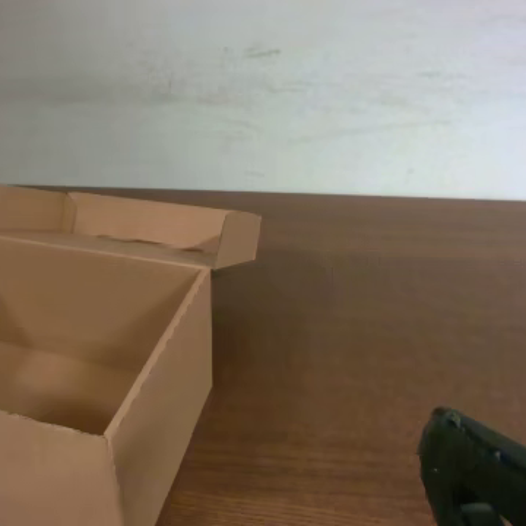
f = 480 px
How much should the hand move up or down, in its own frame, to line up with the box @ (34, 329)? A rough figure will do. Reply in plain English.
The up/down move of the end effector in its own frame that lines it up with the box @ (34, 329) is 13 centimetres down.
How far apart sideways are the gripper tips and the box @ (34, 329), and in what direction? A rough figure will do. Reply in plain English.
The left/right displacement of the box @ (34, 329) relative to the tool tip is 12 centimetres left.
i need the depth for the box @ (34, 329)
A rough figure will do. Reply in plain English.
The box @ (34, 329) has a depth from the camera of 36 centimetres.
